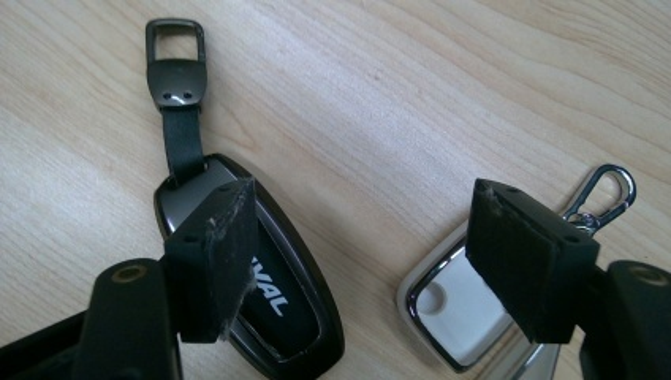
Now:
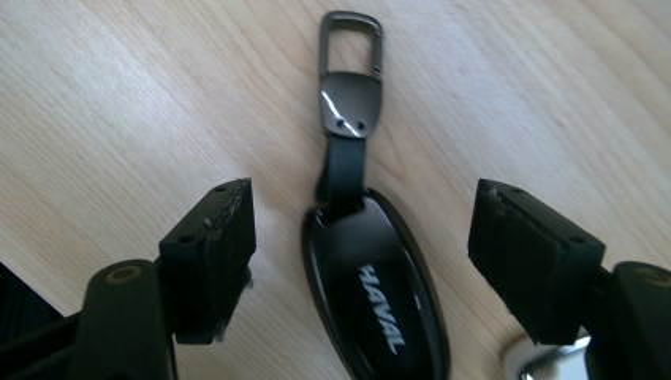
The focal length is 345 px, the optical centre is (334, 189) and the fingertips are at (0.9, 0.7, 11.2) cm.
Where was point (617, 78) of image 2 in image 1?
[409, 36]
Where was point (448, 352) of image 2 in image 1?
[334, 306]
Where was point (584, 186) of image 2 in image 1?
[415, 123]
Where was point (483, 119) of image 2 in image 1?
[310, 85]
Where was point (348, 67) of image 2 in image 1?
[175, 57]
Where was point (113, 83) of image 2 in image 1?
out of view
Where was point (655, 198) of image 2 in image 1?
[476, 123]
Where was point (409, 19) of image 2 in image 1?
[227, 20]
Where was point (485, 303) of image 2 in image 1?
[363, 249]
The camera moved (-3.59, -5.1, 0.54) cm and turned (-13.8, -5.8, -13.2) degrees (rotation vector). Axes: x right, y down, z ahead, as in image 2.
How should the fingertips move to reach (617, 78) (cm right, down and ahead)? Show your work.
In image 1: (409, 36)
Lens distortion: small
Without the rotation = (409, 36) rotated by (13.8, 5.8, 13.2) degrees = (511, -54)
Parallax in y = -54 − 78 = -132 px
Pixels from centre = -54 − 189 = -243 px
Depth = (focal length × move down − pixels from centre × move ahead) ÷ parallax = (345 × (-5.1) − (-243) × 0.54) ÷ (-132) = (-1759.5 − (-131.22)) ÷ (-132) = -1628.28 ÷ (-132) = 12.3 cm
Right of the camera = (x − centre x) × depth ÷ focal length = (617 − 334) × 12.3 ÷ 345 = 10.1 cm
Down from the camera = (y − centre y) × depth ÷ focal length = (78 − 189) × 12.3 ÷ 345 = -4.0 cm
From the fingertips = (right, down, depth) − fingertips = (10.1, -4.0, 12.3) − (0.9, 0.7, 11.2) = (9.2, -4.7, 1.1) cm
Would the fingertips close on that exact spot? no
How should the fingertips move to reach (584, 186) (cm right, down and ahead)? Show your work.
In image 1: (415, 123)
Lens distortion: small
Without the rotation = (415, 123) rotated by (13.8, 5.8, 13.2) degrees = (485, 55)
Parallax in y = 55 − 186 = -131 px
Pixels from centre = 55 − 189 = -134 px
Depth = (focal length × move down − pixels from centre × move ahead) ÷ parallax = (345 × (-5.1) − (-134) × 0.54) ÷ (-131) = (-1759.5 − (-72.36)) ÷ (-131) = -1687.14 ÷ (-131) = 12.9 cm
Right of the camera = (x − centre x) × depth ÷ focal length = (584 − 334) × 12.9 ÷ 345 = 9.3 cm
Down from the camera = (y − centre y) × depth ÷ focal length = (186 − 189) × 12.9 ÷ 345 = -0.1 cm
From the fingertips = (right, down, depth) − fingertips = (9.3, -0.1, 12.9) − (0.9, 0.7, 11.2) = (8.4, -0.8, 1.7) cm
Would the fingertips close on that exact spot? no
